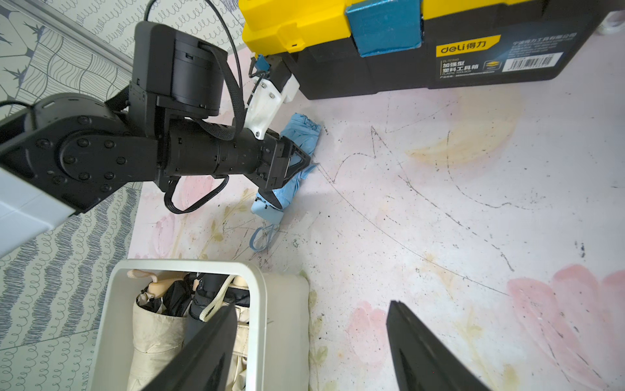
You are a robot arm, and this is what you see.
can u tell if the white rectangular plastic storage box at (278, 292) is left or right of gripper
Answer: left
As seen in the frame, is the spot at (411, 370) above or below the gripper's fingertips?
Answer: below
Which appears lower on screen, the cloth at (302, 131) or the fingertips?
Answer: the fingertips
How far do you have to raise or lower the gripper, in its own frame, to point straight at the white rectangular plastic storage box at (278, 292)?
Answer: down: 11.1 centimetres
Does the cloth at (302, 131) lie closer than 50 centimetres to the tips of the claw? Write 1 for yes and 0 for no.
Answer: 1
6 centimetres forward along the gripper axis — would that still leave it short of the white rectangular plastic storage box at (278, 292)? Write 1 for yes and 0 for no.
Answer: 1
